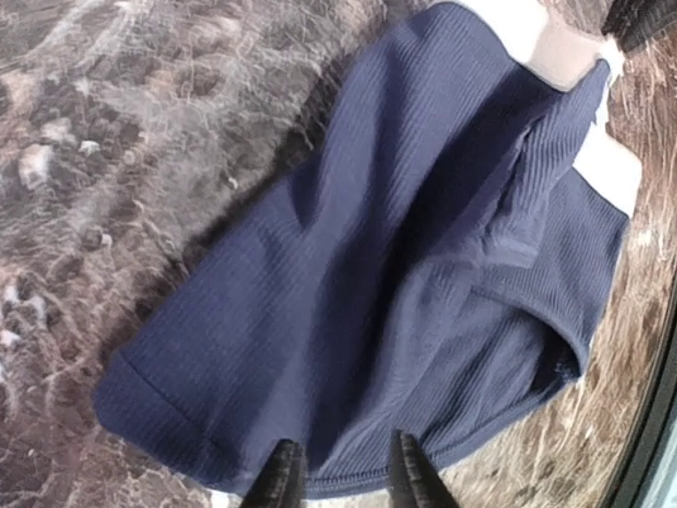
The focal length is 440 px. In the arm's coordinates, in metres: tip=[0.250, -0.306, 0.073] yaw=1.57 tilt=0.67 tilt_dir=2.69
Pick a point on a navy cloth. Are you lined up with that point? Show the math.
Navy cloth: pixel (414, 285)
Where the gripper would land if lowered straight down: (299, 410)
Error right in the image ≈ 0.039 m
Error up in the image ≈ 0.043 m
Image right, in the arm's axes = (cos(yaw), sin(yaw)) = (cos(1.57), sin(1.57)) = (0.001, 1.000)
Image up, in the arm's axes = (-sin(yaw), cos(yaw)) = (-1.000, 0.001)
Move = error right × image right + error up × image up = 0.039 × (0.001, 1.000) + 0.043 × (-1.000, 0.001) = (-0.043, 0.039) m
New position = tip + move = (0.250, -0.306) + (-0.043, 0.039) = (0.207, -0.267) m
Distance to move = √((-0.043)² + 0.039²) = 0.058 m
Lined up (within 0.02 m)? 0.058 ≥ 0.02, so no
